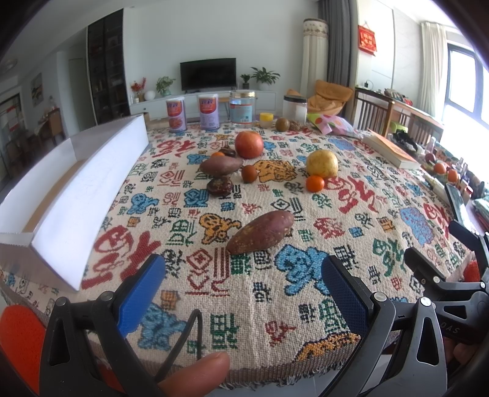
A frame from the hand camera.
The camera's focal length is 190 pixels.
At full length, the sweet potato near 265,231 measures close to 9 cm.
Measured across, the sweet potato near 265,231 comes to 4 cm.
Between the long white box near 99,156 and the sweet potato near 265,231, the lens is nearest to the sweet potato.
